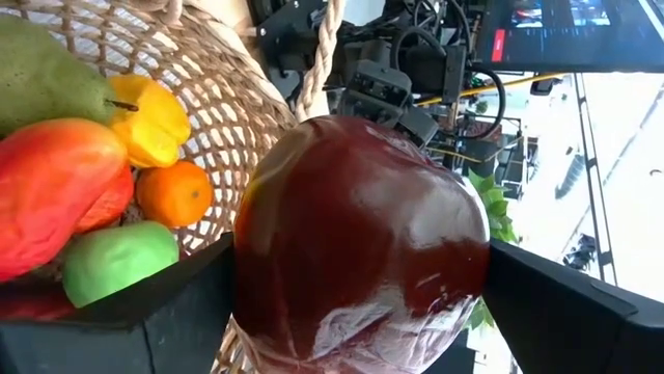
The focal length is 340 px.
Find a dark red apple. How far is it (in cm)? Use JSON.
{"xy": [357, 249], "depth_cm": 7.7}
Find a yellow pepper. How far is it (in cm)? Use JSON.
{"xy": [150, 118], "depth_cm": 28.2}
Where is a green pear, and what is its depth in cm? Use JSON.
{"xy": [43, 72], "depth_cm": 19.6}
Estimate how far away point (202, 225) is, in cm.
40.4
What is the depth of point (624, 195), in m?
3.712
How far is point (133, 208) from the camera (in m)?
0.347
